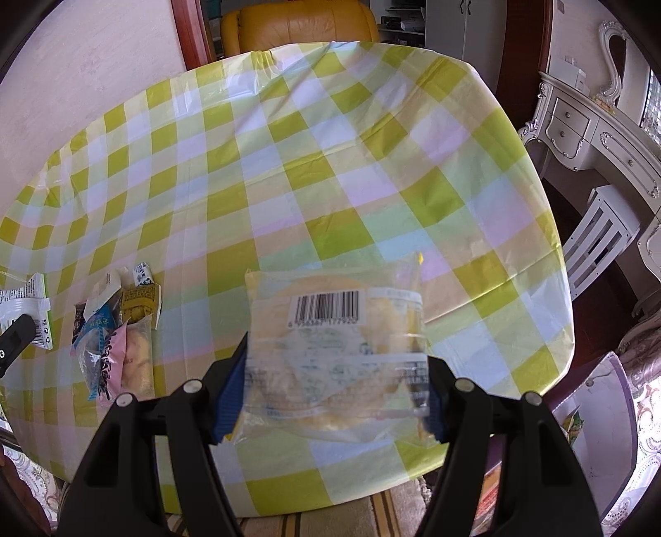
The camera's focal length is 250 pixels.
Q: i need the depth for the checked tablecloth @ (289, 165)
Give it in cm.
A: The range from the camera to the checked tablecloth @ (289, 165) is 31.6 centimeters.
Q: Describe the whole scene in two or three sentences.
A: A black gripper is holding a clear plastic package with pale yellowish contents over a table covered in a green, white and pastel checked cloth. A small group of plastic packets and wrappers lies on the left side of the table. Behind it are a tan leather seat, an ornate white dressing table with a mirror and a white slatted stool.
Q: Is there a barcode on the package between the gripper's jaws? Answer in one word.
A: Yes
Q: What distance separates the spot at pixel (361, 118) from the checked tablecloth @ (289, 165) (cm)?
A: Between the spot at pixel (361, 118) and the checked tablecloth @ (289, 165), the distance is 12.6 centimeters.
Q: Tell me the distance from the viewpoint to the worktop @ (331, 165). Give it in cm.
A: Measured from the camera, the worktop @ (331, 165) is 30.6 centimeters away.
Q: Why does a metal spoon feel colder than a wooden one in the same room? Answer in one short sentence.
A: Metal conducts heat away from your hand faster than wood does.
Q: Is the spot at pixel (437, 317) nearer to the point the photo was taken from than the spot at pixel (283, 194)?
A: yes
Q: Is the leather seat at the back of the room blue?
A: No, the leather seat is a tan or mustard colour.
